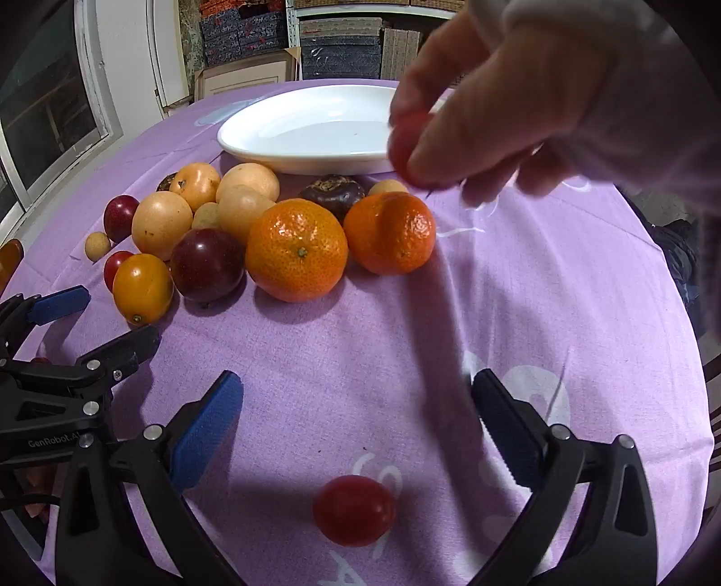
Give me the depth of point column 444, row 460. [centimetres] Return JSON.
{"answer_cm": 9.3}
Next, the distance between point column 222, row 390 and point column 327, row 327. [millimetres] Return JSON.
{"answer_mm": 58}
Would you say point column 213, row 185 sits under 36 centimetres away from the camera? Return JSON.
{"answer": true}
